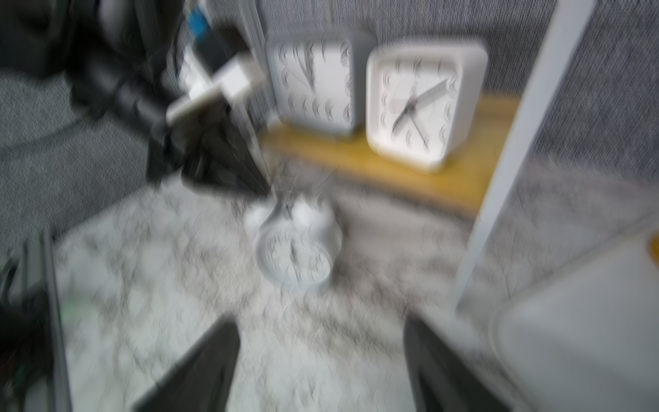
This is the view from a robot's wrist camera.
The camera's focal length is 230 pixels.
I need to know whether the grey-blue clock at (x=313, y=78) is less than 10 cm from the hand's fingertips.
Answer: nope
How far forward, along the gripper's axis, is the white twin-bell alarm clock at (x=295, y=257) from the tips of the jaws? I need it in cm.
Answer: 16.5 cm
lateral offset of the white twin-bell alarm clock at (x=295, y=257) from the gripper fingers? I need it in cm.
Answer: left: 3.5 cm
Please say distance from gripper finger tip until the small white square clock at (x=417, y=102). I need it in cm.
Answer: 18.3 cm
